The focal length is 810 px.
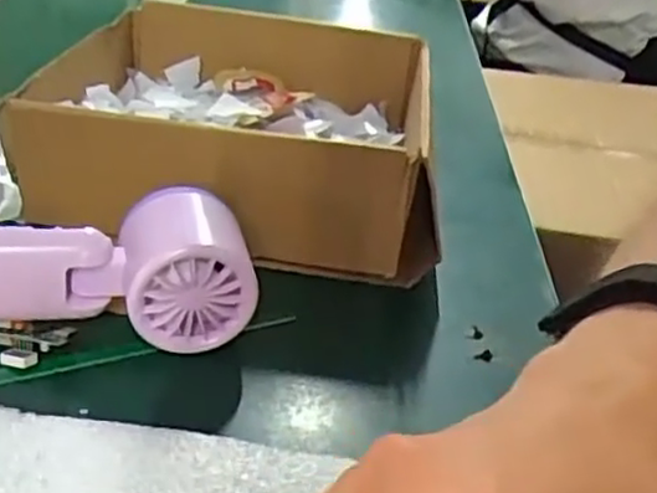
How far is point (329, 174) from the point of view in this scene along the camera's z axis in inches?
15.09

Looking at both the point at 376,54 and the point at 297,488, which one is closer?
the point at 297,488

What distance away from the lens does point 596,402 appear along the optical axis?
0.695ft

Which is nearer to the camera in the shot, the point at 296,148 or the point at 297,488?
the point at 297,488

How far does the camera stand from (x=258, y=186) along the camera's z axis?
39.4 centimetres

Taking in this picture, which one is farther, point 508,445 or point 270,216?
point 270,216

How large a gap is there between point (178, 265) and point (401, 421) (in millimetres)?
113

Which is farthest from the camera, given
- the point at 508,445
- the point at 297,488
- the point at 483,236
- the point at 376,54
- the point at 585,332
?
the point at 376,54

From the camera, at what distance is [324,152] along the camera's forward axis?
37.7 centimetres

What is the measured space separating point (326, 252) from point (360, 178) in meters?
0.046

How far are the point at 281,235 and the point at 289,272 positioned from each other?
0.068 ft

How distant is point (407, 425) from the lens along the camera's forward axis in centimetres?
34.1

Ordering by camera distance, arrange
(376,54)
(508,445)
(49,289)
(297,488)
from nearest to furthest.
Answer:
(508,445) → (297,488) → (49,289) → (376,54)

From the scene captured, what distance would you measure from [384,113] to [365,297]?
0.184 m

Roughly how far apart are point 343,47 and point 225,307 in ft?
0.921

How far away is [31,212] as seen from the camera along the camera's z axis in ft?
1.364

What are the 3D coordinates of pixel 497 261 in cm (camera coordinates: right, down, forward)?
(9.1, 0.8, 44.5)

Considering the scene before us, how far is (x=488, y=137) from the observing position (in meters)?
0.570

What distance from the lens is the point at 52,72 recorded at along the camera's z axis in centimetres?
45.7

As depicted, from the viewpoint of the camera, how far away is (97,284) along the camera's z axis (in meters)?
0.336

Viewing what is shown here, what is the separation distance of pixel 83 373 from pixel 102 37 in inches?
10.19

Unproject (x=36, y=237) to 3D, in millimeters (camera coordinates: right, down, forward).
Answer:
(-119, -4, 325)

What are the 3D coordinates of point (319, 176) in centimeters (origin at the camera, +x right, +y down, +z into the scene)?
(-0.4, -3.3, 38.4)
